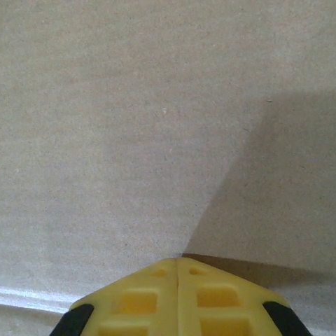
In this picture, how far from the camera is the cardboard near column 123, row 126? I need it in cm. 10.3 centimeters from the camera.
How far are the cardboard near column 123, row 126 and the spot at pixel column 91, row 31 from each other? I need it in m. Best guess: 0.040 meters.
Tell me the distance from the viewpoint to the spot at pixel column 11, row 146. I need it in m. Its depth is about 0.122 meters.
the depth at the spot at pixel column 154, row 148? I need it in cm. Its depth is about 9.8 centimeters.
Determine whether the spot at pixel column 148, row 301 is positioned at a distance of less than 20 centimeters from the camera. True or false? True.
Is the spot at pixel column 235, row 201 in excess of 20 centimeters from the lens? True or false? False.
